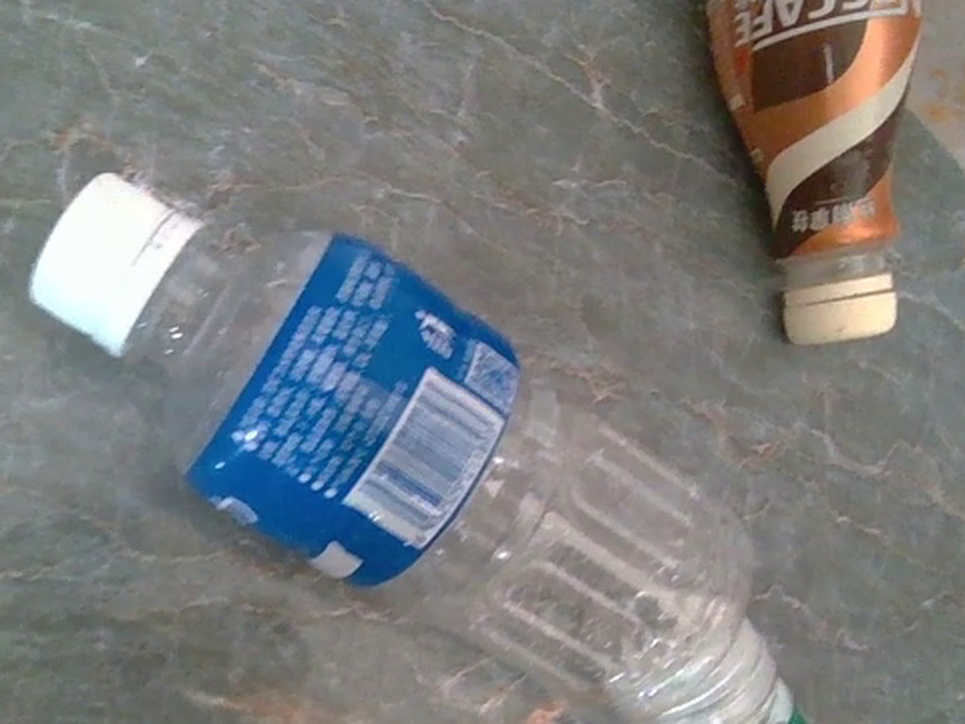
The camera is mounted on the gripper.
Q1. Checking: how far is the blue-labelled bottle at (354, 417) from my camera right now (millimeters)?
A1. 141 mm

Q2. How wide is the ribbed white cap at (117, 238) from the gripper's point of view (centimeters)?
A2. 2.1 cm

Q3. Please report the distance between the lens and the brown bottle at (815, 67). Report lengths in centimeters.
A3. 22.8 cm

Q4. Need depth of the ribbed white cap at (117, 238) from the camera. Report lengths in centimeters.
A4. 14.4 cm

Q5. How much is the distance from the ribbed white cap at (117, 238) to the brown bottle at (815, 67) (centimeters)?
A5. 20.5 cm

